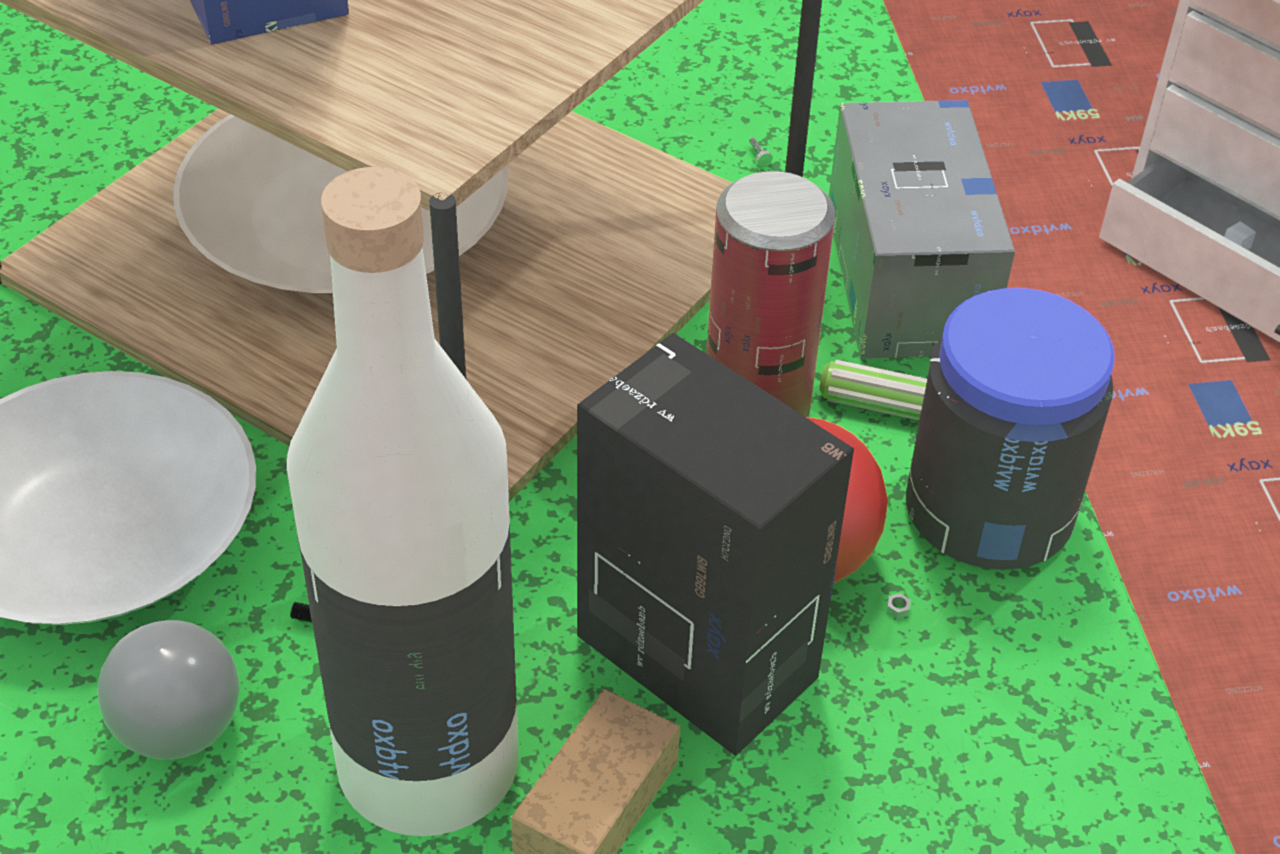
<question>Does the bottle at (x=404, y=535) or the box at (x=598, y=781) sit farther from the camera?</question>
<answer>Between the bottle at (x=404, y=535) and the box at (x=598, y=781), the more distant from the lens is the box.</answer>
<question>Does pixel (x=1140, y=46) or pixel (x=1014, y=388) sit farther from the camera?</question>
<answer>Between pixel (x=1140, y=46) and pixel (x=1014, y=388), the more distant from the lens is pixel (x=1140, y=46).</answer>
<question>Does the ball at (x=168, y=690) or pixel (x=1264, y=398) sit farther from the camera?</question>
<answer>Between the ball at (x=168, y=690) and pixel (x=1264, y=398), the more distant from the lens is pixel (x=1264, y=398).</answer>
<question>How far back from the lens is the nut at (x=900, y=601)? A rough figure will do.</question>
<answer>Relative to the camera, the nut at (x=900, y=601) sits at a depth of 849mm.</answer>
<question>What's the distance to pixel (x=817, y=19) from the camera position? A rough figure will do.</question>
<answer>The picture puts pixel (x=817, y=19) at a depth of 935mm.</answer>
<question>what is distance of pixel (x=774, y=388) to the camera
A rough figure will do.</question>
<answer>Pixel (x=774, y=388) lies at roughly 882mm from the camera.</answer>
